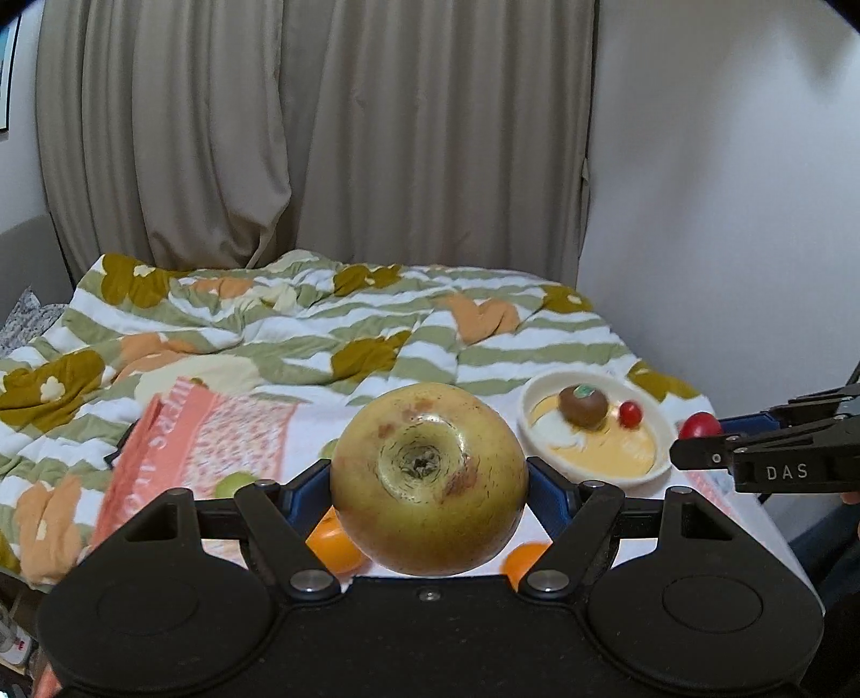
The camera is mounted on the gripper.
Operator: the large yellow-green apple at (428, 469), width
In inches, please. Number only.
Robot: 2.5
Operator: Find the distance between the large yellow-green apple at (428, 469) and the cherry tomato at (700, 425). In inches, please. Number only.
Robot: 7.1
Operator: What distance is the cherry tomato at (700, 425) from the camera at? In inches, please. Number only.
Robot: 7.8
